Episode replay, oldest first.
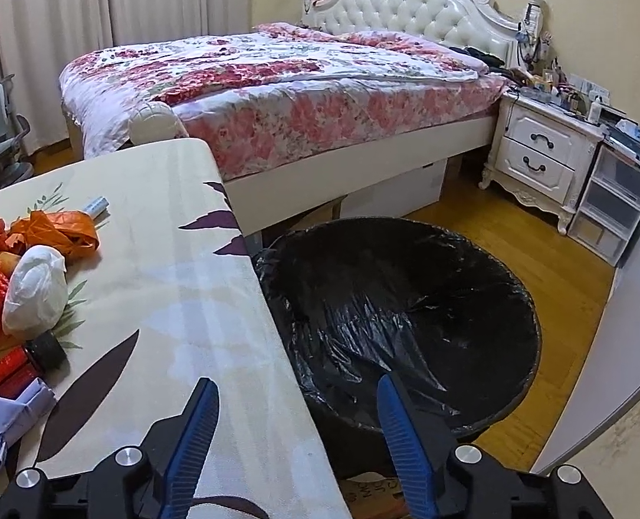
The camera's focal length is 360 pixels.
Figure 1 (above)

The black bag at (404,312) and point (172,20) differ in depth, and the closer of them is the black bag at (404,312).
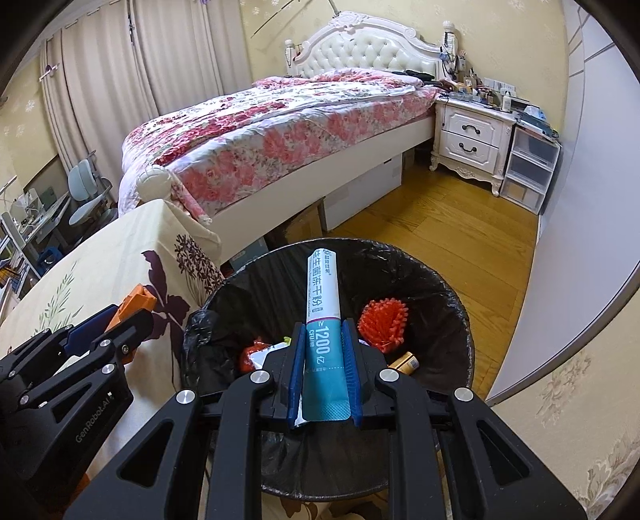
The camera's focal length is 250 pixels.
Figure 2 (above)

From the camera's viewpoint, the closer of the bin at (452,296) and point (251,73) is the bin at (452,296).
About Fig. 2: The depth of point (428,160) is 163.7 centimeters.
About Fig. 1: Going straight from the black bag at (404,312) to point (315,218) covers 75.3 centimeters.
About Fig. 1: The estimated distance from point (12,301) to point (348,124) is 95.0 centimeters.
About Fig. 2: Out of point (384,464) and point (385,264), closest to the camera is point (384,464).
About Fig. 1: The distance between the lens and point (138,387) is 16.0 centimeters.
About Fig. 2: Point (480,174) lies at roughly 131.2 centimeters from the camera.
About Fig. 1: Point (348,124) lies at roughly 97.0 centimeters from the camera.
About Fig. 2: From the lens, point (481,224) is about 113.0 centimeters away.
